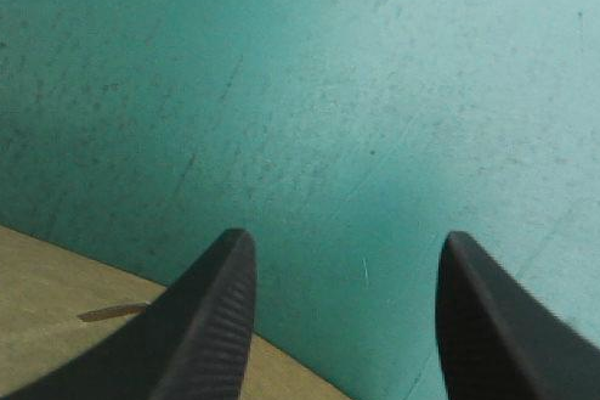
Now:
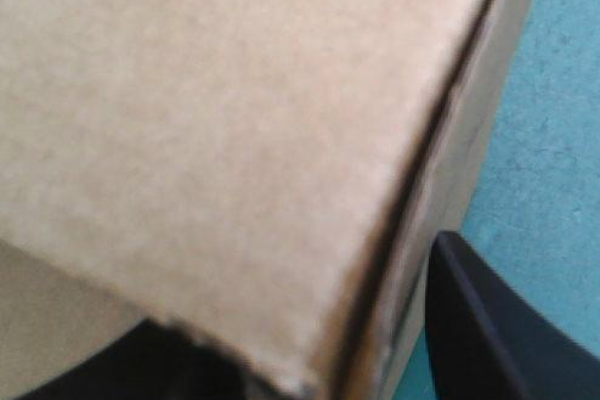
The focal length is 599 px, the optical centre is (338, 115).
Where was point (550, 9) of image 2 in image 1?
[254, 136]
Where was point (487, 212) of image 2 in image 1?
hidden
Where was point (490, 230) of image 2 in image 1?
hidden
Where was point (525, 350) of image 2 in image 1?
on the gripper
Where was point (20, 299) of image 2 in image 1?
out of view
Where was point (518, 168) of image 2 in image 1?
hidden
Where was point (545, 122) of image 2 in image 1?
hidden
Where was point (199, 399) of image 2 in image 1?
on the gripper
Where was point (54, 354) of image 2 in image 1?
out of view
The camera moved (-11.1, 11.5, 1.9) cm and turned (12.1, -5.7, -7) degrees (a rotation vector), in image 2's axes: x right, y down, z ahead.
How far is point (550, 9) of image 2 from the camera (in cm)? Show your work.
Same point in image 1: (254, 136)
Lens distortion: small
Corrected for the turn = (254, 136) rotated by (-12.1, 5.7, 7) degrees = (303, 257)
Disparity in y = 257 − 9 = 248 px
Pixels from centre = 257 − 115 = 142 px
Depth = (focal length × move down − pixels from centre × move ahead) ÷ disparity = (599 × 11.5 − 142 × 1.9) ÷ 248 = (6888.5 − 269.8) ÷ 248 = 6618.7 ÷ 248 = 26.7 cm
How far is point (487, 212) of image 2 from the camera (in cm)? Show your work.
Same point in image 1: hidden, so can't triangulate
Estimated depth ≈ 24.6 cm
